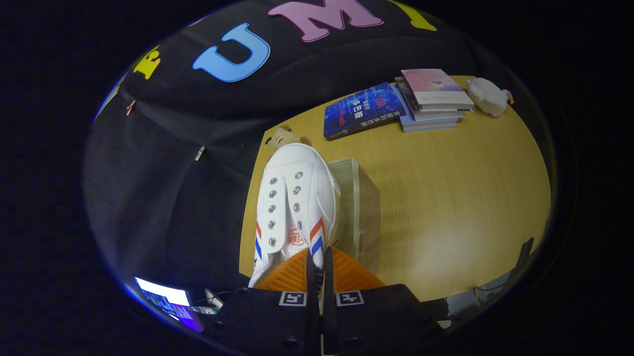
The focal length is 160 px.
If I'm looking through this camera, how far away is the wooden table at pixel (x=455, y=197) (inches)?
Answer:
10 inches
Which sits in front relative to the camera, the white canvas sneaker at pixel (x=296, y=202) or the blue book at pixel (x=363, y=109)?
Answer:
the white canvas sneaker
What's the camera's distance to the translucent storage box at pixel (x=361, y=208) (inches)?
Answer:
9 inches
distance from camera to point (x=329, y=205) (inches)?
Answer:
6 inches
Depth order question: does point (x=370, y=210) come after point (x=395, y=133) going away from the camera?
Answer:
no
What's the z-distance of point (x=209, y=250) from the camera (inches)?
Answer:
30 inches
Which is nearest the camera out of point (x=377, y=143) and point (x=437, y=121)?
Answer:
point (x=437, y=121)
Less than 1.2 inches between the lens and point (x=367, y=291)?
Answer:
no
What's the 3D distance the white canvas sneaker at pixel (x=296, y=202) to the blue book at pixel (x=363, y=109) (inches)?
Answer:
17 inches
